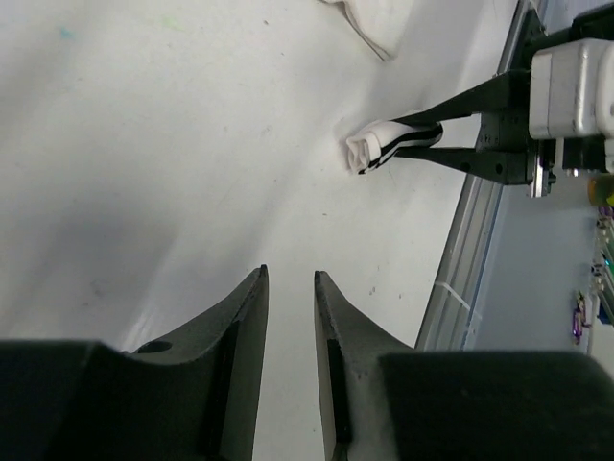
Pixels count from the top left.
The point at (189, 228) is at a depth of 0.220 metres.
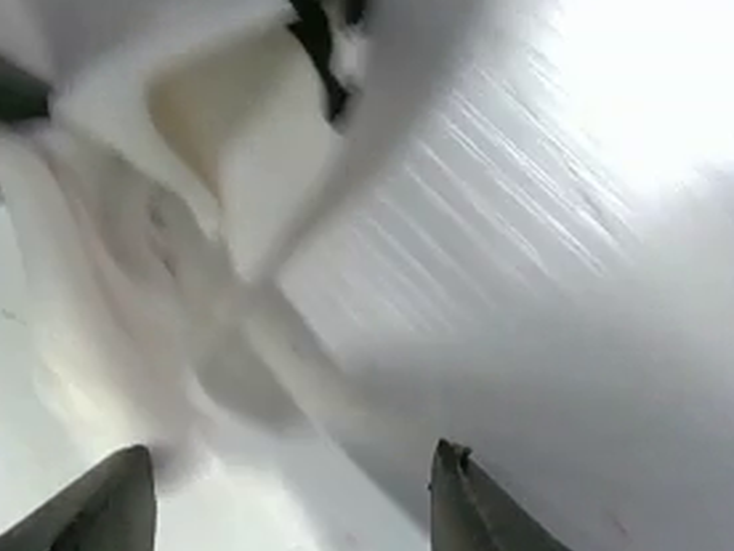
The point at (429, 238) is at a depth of 0.146 metres.
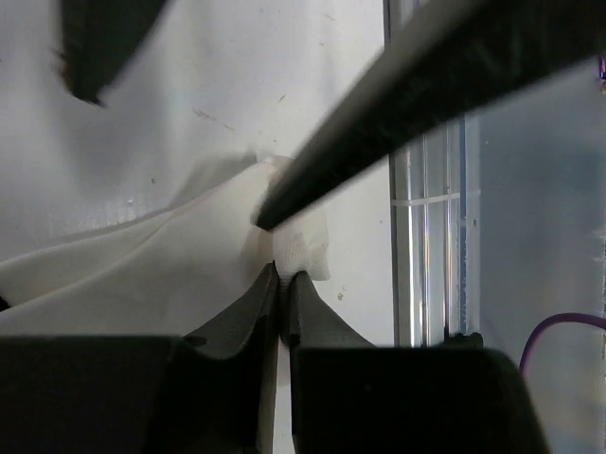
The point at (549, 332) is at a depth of 0.416 metres.
